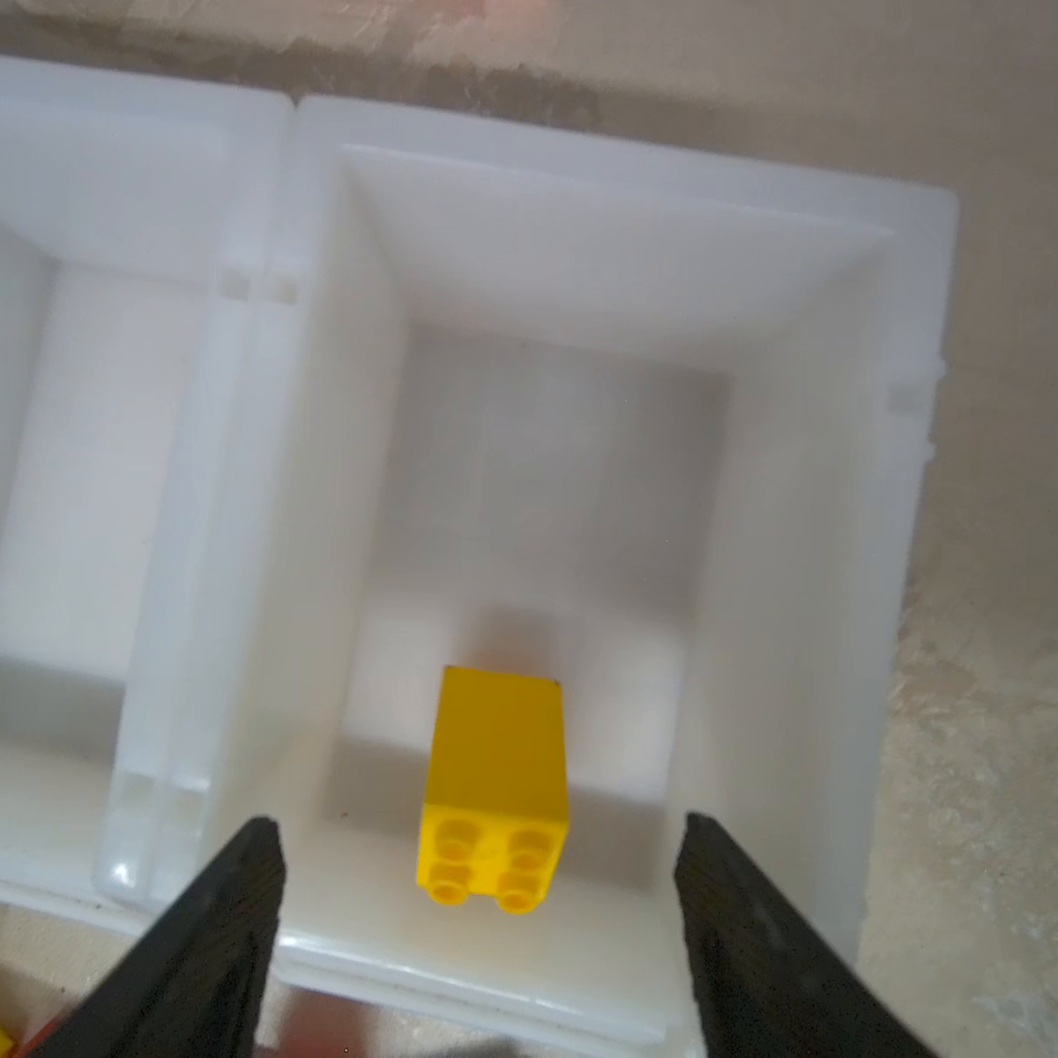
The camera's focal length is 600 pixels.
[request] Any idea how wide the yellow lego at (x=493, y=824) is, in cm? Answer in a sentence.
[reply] To grasp the yellow lego at (x=493, y=824), the gripper must open about 3.1 cm.
